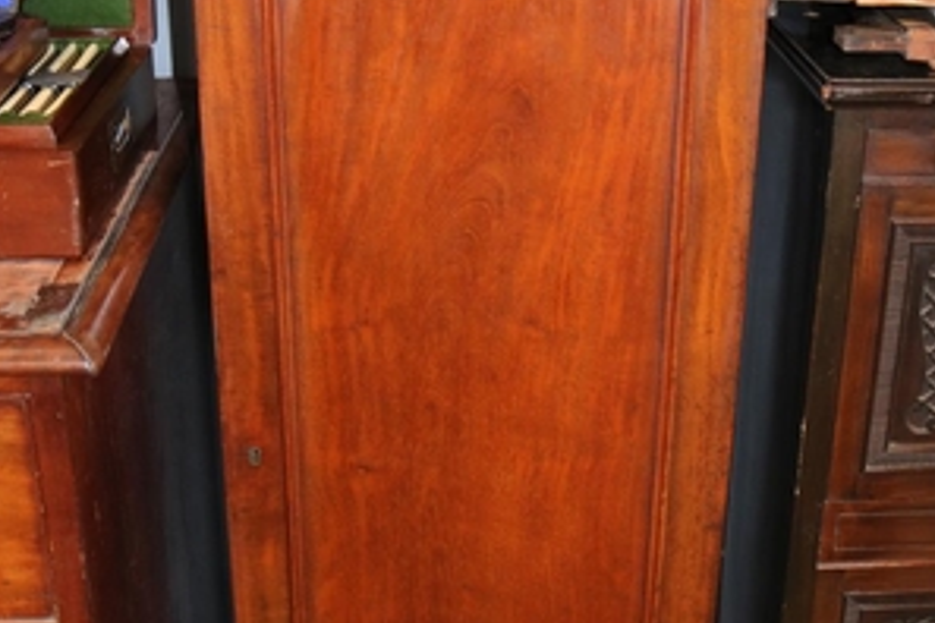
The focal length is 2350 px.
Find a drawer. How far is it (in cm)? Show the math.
Pixel: (14, 517)
Endpoints: (7, 398), (20, 618)
Size in the image = √((20 − 7)² + (618 − 398)²) = 220 px
Real size ≈ 18.9 cm
Distance = focal length × real size / size in the image = 2350 × 18.9 / 220 = 201.9 cm
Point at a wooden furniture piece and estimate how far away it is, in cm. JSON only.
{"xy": [473, 275], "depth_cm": 212.7}
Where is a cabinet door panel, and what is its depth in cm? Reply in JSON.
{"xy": [480, 360], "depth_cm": 216.2}
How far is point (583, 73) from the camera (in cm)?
205.4
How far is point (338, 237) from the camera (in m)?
2.11
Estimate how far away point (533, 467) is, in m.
2.21
